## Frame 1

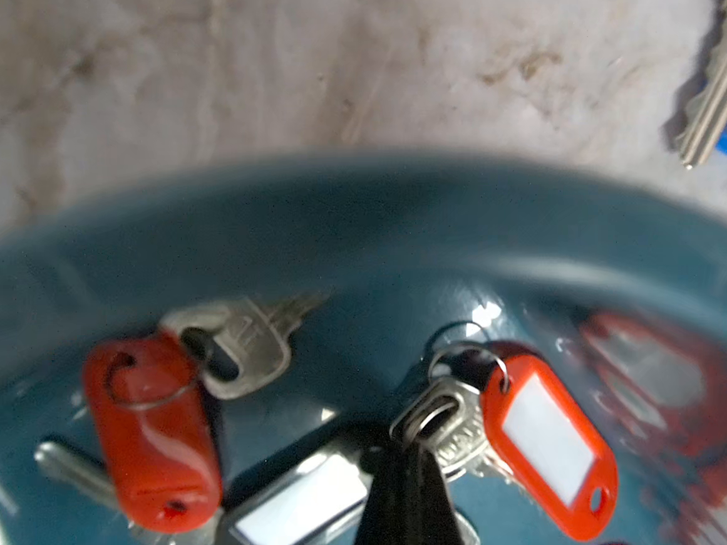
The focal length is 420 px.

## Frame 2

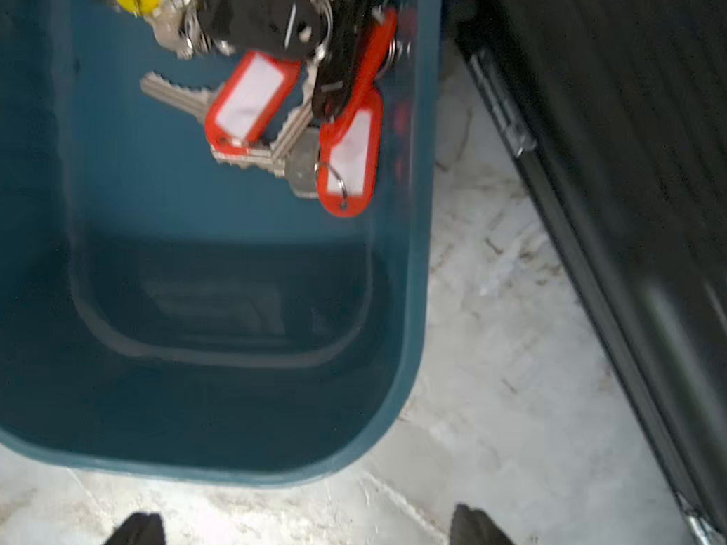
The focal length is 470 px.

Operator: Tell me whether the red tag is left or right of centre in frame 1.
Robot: left
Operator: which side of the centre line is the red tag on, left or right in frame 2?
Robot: left
